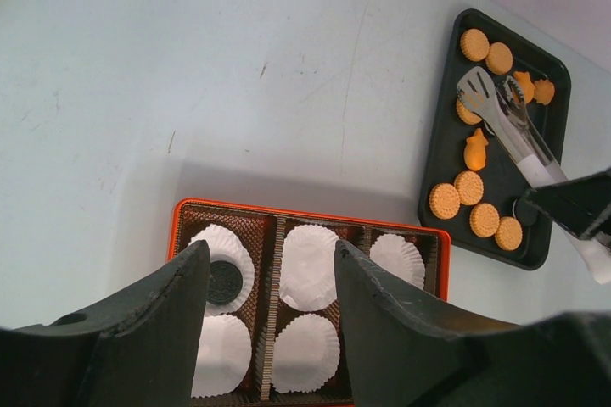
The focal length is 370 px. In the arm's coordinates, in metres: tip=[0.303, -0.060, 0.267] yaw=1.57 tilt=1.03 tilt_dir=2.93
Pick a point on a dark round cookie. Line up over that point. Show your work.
Dark round cookie: at (227, 279)
Going straight down, the gripper lands at: (194, 246)
Error right in the picture ≈ 0.033 m
Error up in the picture ≈ -0.034 m
Picture right, in the arm's axes = (cos(yaw), sin(yaw)) = (cos(1.57), sin(1.57)) = (0.001, 1.000)
Picture up, in the arm's axes = (-sin(yaw), cos(yaw)) = (-1.000, 0.001)
Move = error right × picture right + error up × picture up = 0.033 × (0.001, 1.000) + (-0.034) × (-1.000, 0.001) = (0.034, 0.033) m
Goal = tip + move = (0.303, -0.060) + (0.034, 0.033) = (0.337, -0.027) m
Distance to move = √(0.034² + 0.033²) = 0.047 m
Lined up already (within 0.02 m)? 0.047 ≥ 0.02, so no
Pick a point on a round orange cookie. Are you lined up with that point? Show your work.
Round orange cookie: at (444, 201)
Going straight down, the gripper lands at: (194, 246)
Error right in the picture ≈ 0.328 m
Error up in the picture ≈ 0.059 m
Picture right, in the arm's axes = (cos(yaw), sin(yaw)) = (cos(1.57), sin(1.57)) = (0.001, 1.000)
Picture up, in the arm's axes = (-sin(yaw), cos(yaw)) = (-1.000, 0.001)
Move = error right × picture right + error up × picture up = 0.328 × (0.001, 1.000) + 0.059 × (-1.000, 0.001) = (-0.059, 0.328) m
Goal = tip + move = (0.303, -0.060) + (-0.059, 0.328) = (0.244, 0.268) m
Distance to move = √((-0.059)² + 0.328²) = 0.333 m
Lined up (within 0.02 m)? 0.333 ≥ 0.02, so no
